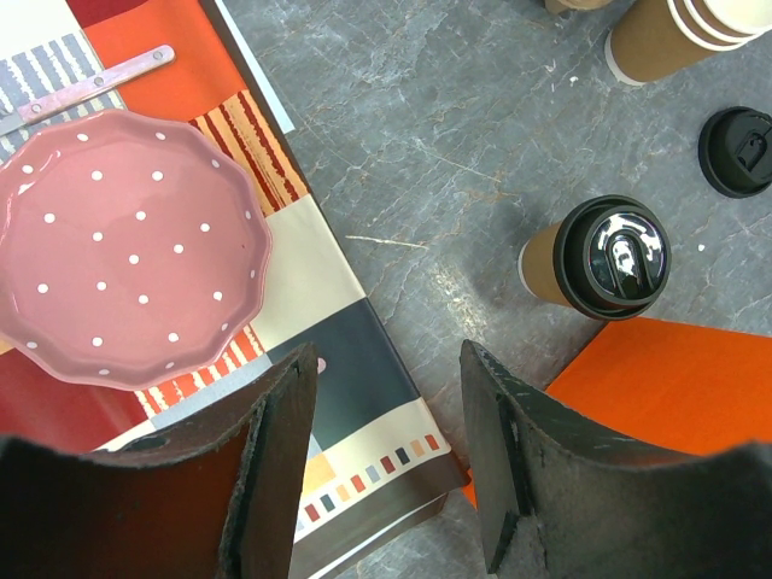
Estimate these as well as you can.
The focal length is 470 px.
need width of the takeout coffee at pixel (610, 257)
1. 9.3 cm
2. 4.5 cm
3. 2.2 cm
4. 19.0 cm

1.

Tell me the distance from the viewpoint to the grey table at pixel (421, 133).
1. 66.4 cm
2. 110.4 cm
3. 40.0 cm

3.

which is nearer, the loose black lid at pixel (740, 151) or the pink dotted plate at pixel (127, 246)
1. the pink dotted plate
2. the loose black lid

1.

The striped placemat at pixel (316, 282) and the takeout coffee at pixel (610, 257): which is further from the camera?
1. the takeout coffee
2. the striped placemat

2.

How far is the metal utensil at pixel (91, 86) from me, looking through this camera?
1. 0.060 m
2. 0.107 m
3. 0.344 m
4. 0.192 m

3.

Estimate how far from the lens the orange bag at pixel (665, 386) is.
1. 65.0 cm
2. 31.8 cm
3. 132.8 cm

2.

